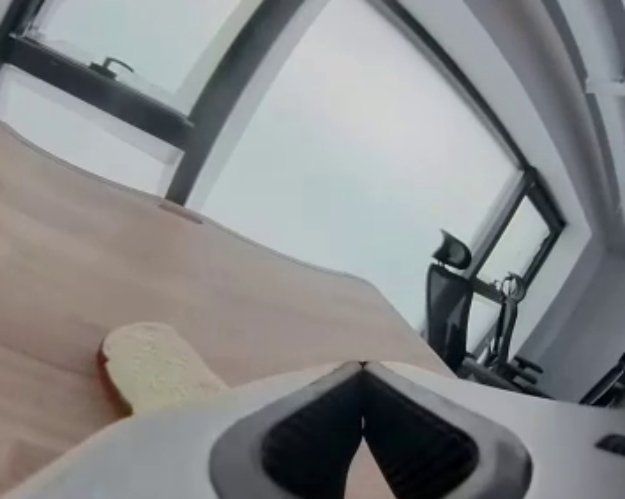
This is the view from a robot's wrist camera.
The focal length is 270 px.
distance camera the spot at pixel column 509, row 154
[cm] Approximately 129.1 cm
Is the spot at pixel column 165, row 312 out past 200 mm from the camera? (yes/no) Yes
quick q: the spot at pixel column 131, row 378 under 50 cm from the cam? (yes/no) Yes
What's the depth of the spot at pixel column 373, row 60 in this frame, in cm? Approximately 93.9 cm
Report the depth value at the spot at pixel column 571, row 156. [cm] Approximately 102.5 cm
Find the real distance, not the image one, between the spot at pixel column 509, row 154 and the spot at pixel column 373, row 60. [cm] Approximately 104.2 cm
